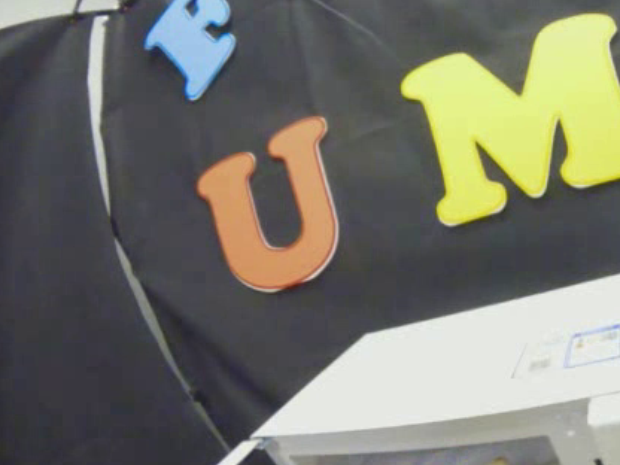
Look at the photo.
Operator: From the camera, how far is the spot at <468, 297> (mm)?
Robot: roughly 722 mm
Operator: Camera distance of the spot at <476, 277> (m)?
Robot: roughly 0.711 m
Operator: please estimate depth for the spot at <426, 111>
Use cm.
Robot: roughly 74.3 cm
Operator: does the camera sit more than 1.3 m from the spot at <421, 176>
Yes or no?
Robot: no
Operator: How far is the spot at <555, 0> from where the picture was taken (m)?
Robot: roughly 0.596 m
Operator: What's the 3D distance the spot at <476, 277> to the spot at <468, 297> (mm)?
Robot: roughly 39 mm
